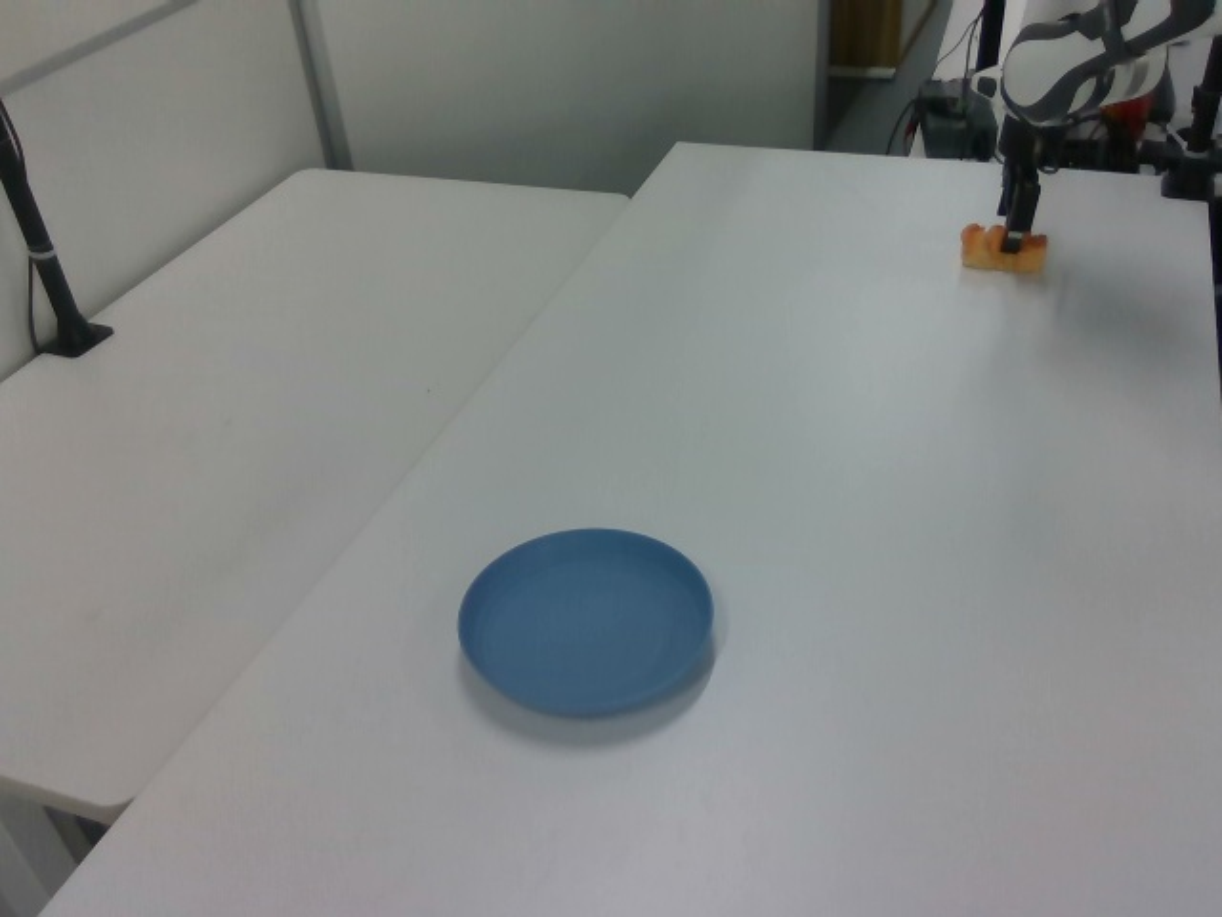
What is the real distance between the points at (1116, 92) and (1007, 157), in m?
0.189
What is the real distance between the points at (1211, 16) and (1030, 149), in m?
0.341
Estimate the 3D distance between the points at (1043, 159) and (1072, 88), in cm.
21.4
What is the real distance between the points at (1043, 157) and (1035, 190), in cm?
4.1
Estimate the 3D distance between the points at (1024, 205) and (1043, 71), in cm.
23.4
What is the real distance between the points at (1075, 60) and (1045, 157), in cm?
23.8
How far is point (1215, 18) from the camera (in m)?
1.073
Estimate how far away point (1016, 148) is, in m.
1.415
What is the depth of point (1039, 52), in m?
1.218
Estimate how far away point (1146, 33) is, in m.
1.114
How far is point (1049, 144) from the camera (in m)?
1.402
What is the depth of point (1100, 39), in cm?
115.5
